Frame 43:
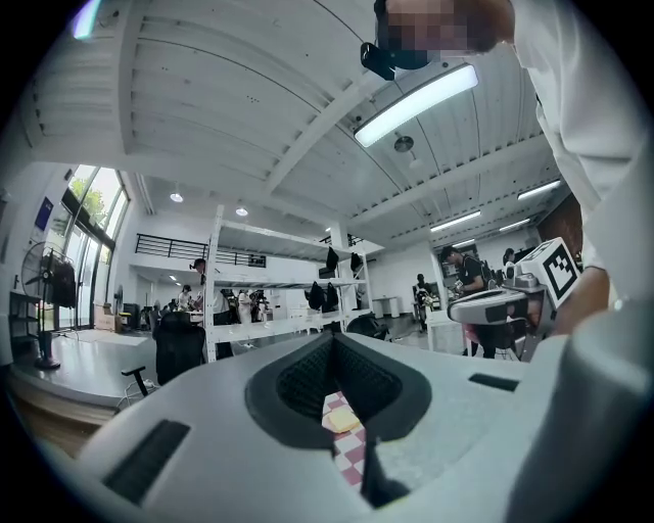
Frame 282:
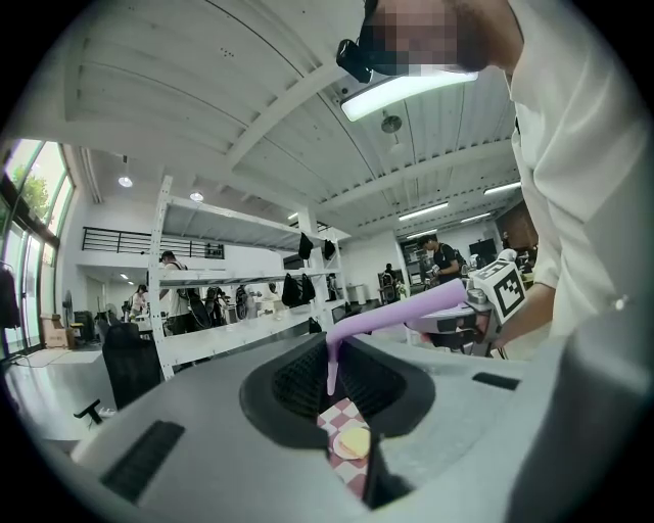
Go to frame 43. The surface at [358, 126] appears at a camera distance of 1.26 m.
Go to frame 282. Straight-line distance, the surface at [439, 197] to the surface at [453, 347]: 4.35 m.
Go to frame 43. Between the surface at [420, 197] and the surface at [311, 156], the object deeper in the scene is the surface at [420, 197].
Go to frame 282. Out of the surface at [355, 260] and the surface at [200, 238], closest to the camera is the surface at [200, 238].
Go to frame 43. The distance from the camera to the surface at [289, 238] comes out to 1.42 m.
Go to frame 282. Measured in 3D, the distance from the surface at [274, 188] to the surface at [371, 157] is 1.40 m.
